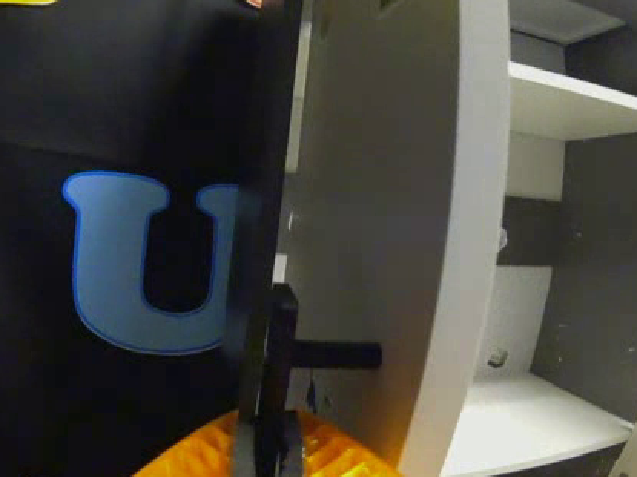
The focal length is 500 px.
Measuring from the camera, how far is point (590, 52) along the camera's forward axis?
0.649 m

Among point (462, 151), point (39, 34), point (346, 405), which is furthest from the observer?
point (39, 34)

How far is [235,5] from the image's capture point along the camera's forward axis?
0.694 meters

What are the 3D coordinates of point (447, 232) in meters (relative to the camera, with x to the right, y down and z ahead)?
(0.032, -0.001, 0.120)

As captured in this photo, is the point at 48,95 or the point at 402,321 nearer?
the point at 402,321

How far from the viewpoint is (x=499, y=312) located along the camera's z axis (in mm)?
765

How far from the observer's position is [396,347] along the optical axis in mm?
140

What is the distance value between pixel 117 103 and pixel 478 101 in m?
0.664

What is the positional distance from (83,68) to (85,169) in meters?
0.178

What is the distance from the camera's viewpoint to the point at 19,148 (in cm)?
62.6

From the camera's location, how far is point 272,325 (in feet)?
0.402

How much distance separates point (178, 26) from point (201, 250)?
0.401m

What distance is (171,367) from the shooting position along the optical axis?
0.753m

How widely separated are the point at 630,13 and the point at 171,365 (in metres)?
0.903

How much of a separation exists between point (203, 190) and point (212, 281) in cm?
16.1

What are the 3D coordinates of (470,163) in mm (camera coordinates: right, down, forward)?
(40, -21, 123)

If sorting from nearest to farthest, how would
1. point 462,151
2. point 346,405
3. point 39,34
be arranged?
point 462,151
point 346,405
point 39,34

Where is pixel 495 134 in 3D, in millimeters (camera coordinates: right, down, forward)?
(49, -31, 126)

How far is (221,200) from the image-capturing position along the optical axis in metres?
0.733

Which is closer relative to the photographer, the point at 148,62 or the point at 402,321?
the point at 402,321

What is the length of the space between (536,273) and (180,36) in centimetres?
72.3

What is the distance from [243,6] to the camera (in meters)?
0.698
